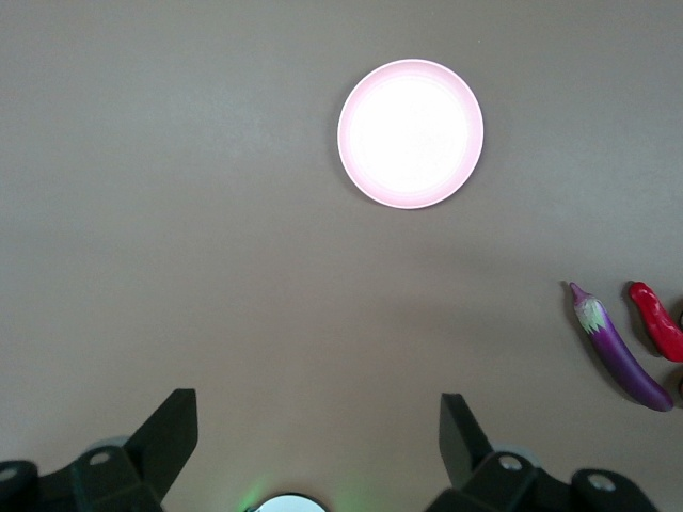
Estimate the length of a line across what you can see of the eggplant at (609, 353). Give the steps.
True span ≈ 3.9 cm
Endpoints: (601, 360), (623, 343)
Span in the image = √((623 - 601)² + (360 - 343)²) = 28 px
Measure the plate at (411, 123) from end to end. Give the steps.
True span ≈ 19.7 cm
Endpoints: (358, 186), (462, 81)
Span in the image = √((462 - 358)² + (186 - 81)²) = 148 px
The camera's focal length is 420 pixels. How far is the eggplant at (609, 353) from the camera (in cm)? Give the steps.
Depth = focal length · true span / span in the image = 420 · 3.9 / 28 = 58.5 cm
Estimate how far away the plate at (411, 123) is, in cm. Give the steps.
Depth = focal length · true span / span in the image = 420 · 19.7 / 148 = 55.9 cm
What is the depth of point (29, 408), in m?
0.702
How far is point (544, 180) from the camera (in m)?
0.591
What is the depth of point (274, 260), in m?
0.633
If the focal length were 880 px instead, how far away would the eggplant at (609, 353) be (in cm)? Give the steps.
Depth = focal length · true span / span in the image = 880 · 3.9 / 28 = 122.6 cm
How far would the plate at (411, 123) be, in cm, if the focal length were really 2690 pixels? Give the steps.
Depth = focal length · true span / span in the image = 2690 · 19.7 / 148 = 358.1 cm
